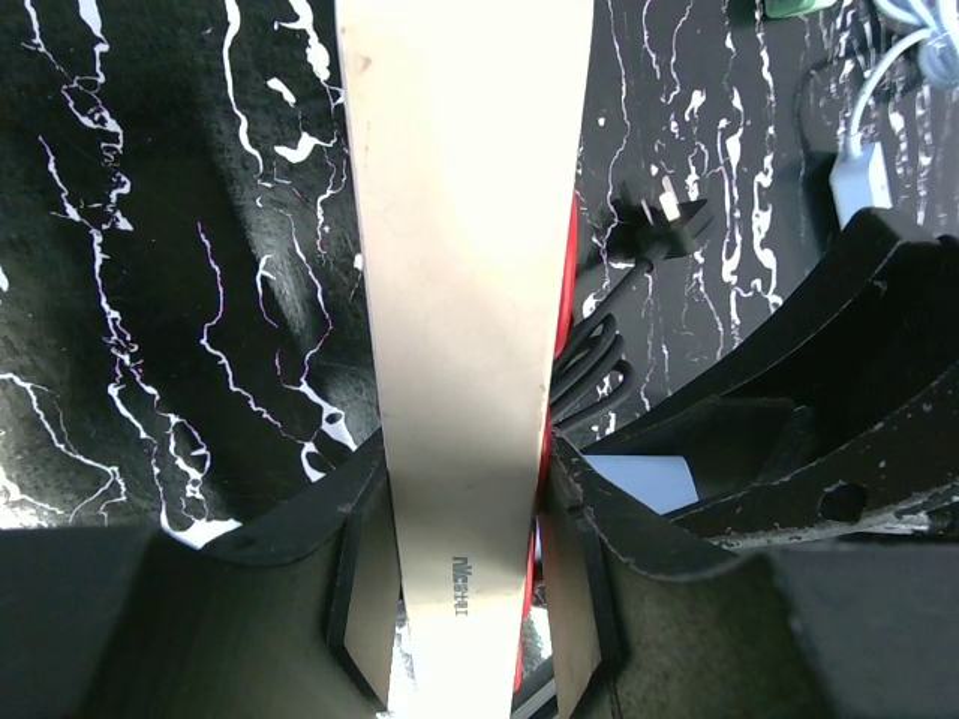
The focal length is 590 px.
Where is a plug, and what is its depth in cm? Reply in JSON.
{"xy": [857, 179], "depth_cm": 42.2}
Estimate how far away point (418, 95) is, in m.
0.069
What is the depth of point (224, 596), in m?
0.045
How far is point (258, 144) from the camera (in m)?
0.211
